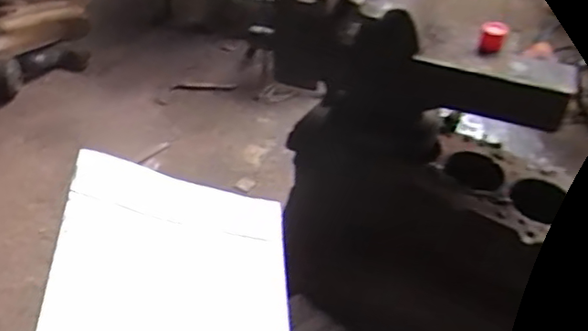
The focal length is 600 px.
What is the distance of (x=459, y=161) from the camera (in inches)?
37.04

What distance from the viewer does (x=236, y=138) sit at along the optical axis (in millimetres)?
1506

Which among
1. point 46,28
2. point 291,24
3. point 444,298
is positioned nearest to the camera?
point 291,24

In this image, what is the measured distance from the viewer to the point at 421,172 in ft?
2.97

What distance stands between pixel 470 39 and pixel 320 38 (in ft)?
0.71

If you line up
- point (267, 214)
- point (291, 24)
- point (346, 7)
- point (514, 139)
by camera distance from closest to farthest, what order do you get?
1. point (267, 214)
2. point (346, 7)
3. point (291, 24)
4. point (514, 139)

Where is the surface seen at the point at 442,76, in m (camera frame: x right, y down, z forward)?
(0.208, -0.125, 0.842)

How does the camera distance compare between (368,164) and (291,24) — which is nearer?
(291,24)

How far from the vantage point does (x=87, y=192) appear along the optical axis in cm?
47.9

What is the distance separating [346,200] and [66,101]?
94.0 centimetres

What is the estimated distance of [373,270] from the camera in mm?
996

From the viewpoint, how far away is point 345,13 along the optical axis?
78.7 cm

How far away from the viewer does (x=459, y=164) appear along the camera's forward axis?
0.94 metres

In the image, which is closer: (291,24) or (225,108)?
(291,24)

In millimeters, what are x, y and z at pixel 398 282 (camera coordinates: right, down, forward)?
(171, 192, 983)

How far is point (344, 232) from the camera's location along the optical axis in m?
0.99

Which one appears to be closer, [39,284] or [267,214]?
[267,214]

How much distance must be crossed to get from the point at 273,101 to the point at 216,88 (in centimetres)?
17.2

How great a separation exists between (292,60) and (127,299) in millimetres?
549

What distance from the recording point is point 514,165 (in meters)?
0.93

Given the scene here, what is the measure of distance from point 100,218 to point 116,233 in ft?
0.06

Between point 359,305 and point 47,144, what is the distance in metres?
0.85

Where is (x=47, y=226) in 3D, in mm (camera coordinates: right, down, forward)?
(-506, 124, 1232)
